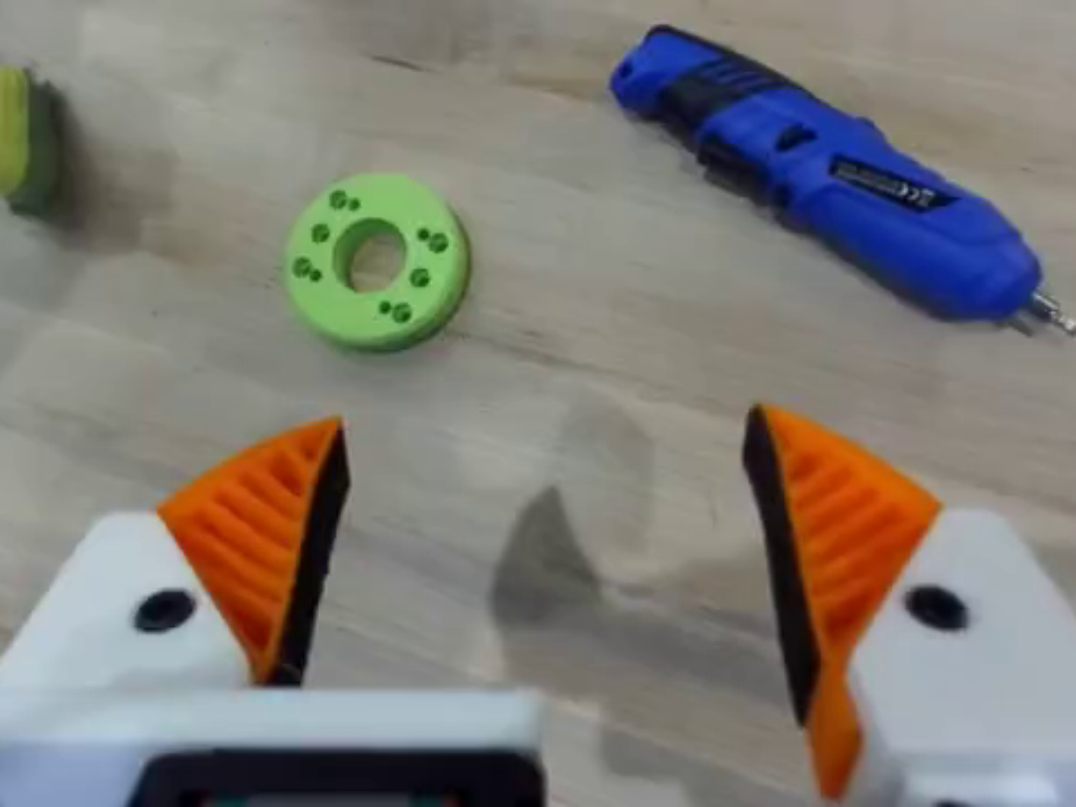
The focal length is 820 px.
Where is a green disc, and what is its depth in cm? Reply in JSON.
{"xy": [388, 317], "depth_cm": 39.5}
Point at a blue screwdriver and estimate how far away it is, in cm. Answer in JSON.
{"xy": [801, 155], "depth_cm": 35.9}
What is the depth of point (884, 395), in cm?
37.3
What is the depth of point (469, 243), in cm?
41.7
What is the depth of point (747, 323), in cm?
38.8
